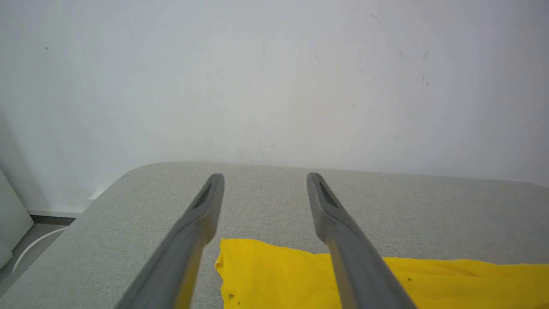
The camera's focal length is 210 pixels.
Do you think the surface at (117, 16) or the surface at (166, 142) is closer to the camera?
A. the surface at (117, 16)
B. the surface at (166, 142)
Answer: A
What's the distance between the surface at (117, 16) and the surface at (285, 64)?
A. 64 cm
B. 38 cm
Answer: B
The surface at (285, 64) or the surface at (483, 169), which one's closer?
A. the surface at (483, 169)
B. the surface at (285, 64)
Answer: B
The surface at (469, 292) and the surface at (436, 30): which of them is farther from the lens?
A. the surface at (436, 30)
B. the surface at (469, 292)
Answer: A
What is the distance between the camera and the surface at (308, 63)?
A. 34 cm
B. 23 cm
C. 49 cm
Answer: C
